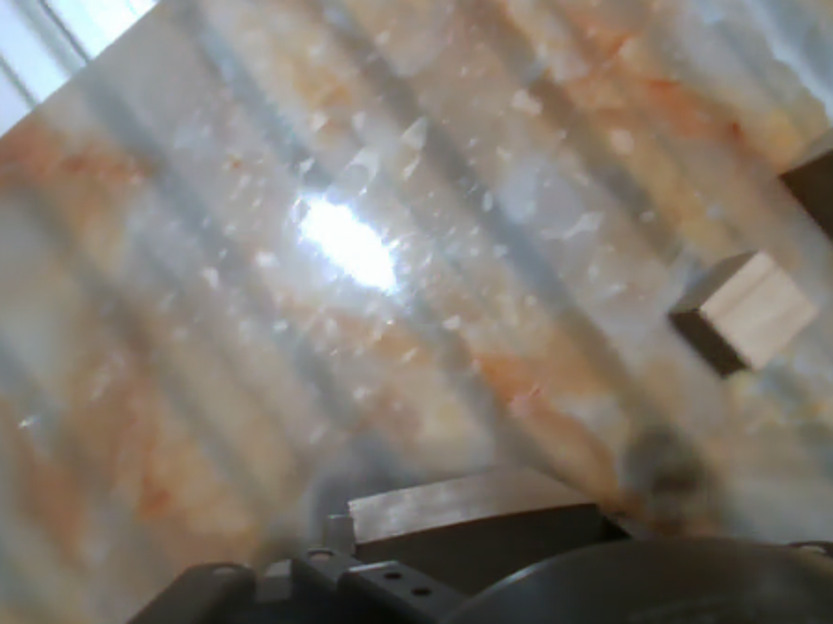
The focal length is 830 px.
the tiny cube near (739, 315) breadth (metres): 0.040
camera depth of the tiny cube near (739, 315) (metres): 0.287
